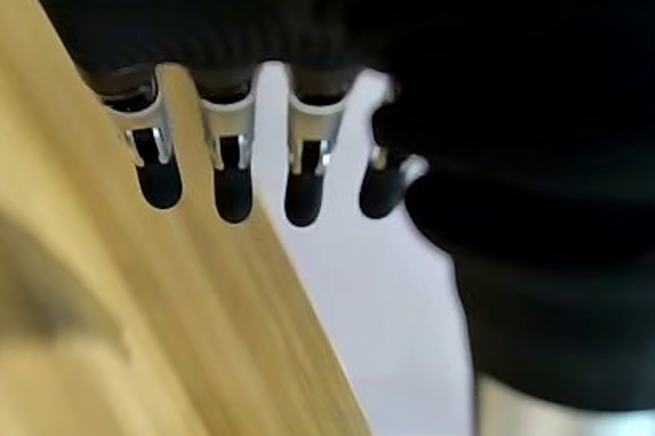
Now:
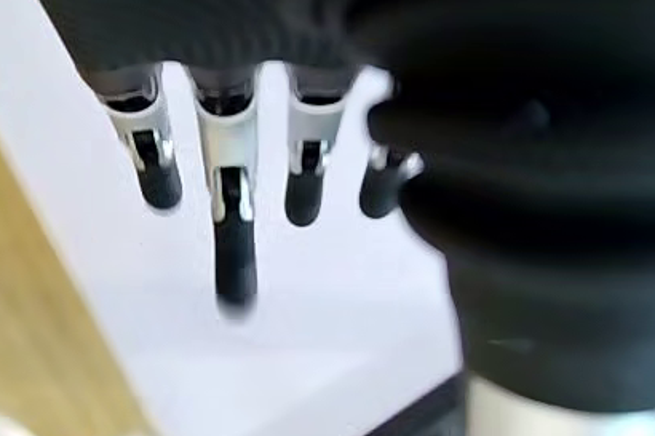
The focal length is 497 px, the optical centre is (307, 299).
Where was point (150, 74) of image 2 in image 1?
on the gripper
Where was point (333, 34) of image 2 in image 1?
on the gripper
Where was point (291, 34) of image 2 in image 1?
on the gripper
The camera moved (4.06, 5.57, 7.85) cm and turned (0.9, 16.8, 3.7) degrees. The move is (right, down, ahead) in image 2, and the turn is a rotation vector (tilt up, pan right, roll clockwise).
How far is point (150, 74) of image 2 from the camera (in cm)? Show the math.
Same point in image 1: it moves with the camera, so can't triangulate
Estimated depth ≈ 9.7 cm
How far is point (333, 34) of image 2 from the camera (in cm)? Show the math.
Same point in image 1: it moves with the camera, so can't triangulate
Estimated depth ≈ 5.8 cm
